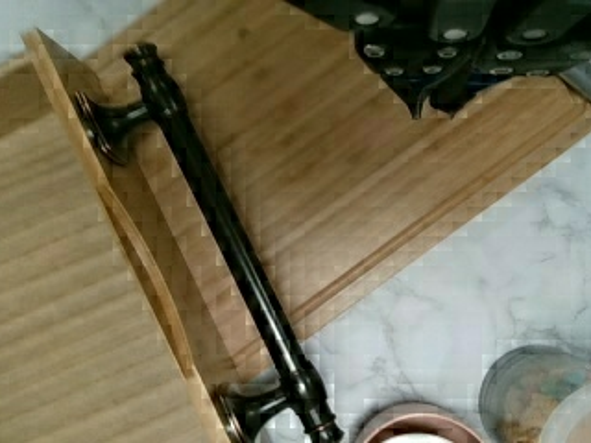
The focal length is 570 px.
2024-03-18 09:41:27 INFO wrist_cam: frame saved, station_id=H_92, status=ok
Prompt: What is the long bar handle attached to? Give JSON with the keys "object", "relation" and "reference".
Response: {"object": "handle", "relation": "on", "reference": "raised edge of the wooden piece at the left"}

Prompt: I'd like to know which is nearer the camera: the point at (272,397) or the point at (575,266).
Response: point at (272,397)

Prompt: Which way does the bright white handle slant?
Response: The handle is black, not white, and it slants from upper left to lower right.

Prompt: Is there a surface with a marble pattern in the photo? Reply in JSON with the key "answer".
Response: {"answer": "yes"}

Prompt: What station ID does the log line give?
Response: Station ID H_92

Prompt: Can you measure the point at (124,83) to the point at (24,100) in millimeters? A rough figure will do. Leave out the unit.
Response: 78

